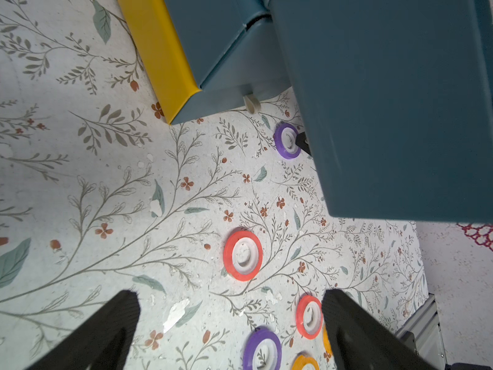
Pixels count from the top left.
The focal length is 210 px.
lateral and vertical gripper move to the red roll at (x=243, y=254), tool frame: right: 0.8 centimetres and down: 9.9 centimetres
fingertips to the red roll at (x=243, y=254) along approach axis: 12.7 centimetres
